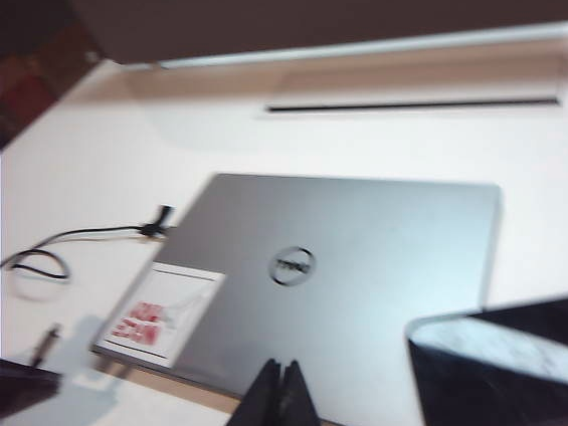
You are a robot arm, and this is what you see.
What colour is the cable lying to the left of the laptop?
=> Black
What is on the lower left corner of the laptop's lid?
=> A white sticker with red print
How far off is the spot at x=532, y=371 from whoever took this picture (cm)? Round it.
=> 29
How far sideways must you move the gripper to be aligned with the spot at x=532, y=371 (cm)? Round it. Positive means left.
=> -14
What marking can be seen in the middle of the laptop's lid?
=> There is a dark round Dell logo in the middle of the lid.
